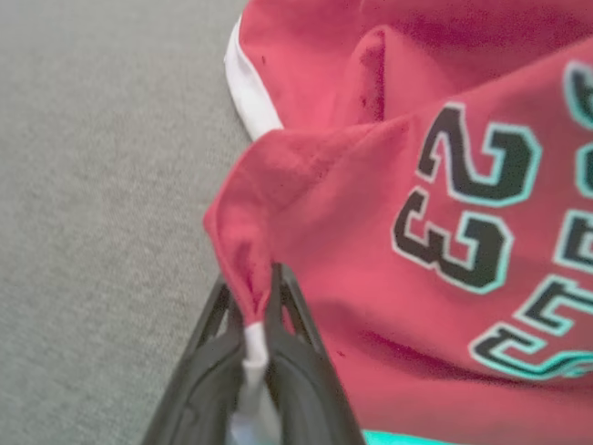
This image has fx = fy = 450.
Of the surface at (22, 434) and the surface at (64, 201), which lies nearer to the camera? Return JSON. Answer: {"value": "surface at (22, 434)"}
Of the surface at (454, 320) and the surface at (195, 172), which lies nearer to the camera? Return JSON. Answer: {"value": "surface at (454, 320)"}
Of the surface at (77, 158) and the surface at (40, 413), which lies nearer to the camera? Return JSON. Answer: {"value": "surface at (40, 413)"}
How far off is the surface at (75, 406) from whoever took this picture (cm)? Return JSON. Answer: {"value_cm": 11.0}
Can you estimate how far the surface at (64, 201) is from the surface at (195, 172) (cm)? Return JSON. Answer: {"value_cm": 4.9}
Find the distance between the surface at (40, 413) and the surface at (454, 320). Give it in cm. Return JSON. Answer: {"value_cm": 10.6}
